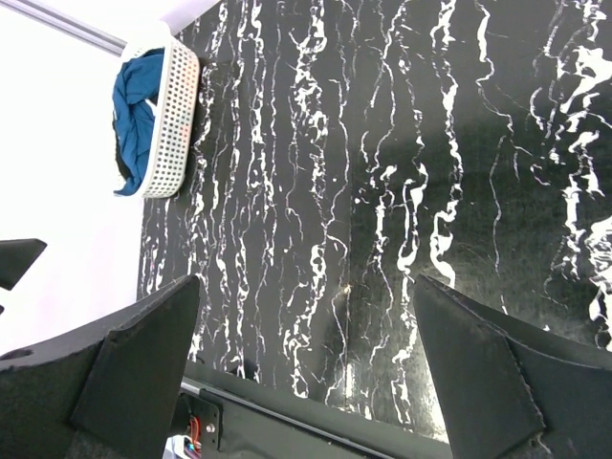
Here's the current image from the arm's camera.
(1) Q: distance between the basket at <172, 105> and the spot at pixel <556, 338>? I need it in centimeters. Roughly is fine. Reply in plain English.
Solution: It comes to 74 centimeters.
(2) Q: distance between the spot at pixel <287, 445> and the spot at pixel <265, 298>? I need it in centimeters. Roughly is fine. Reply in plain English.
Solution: It comes to 20 centimeters.
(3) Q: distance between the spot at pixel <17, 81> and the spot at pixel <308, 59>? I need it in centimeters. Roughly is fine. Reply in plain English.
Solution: It comes to 61 centimeters.
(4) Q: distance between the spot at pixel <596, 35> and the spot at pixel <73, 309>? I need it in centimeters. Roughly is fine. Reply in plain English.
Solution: It comes to 96 centimeters.
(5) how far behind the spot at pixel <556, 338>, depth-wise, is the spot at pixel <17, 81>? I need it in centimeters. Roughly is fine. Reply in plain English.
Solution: Depth difference is 65 centimeters.
